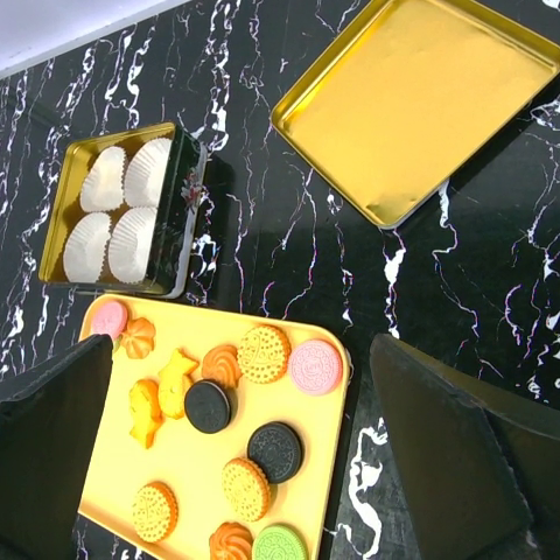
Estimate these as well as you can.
> To avoid the cookies, does the gripper go right or left?
[a] right [b] left
[b]
> If the gripper heads right from where it is now, is it moving away from the tray @ (195, 473)?
[a] Yes [b] No
[a]
> To get the cookies to the tray @ (195, 473), which way does it have to go in the frame: down or up?
[a] down [b] up
[a]
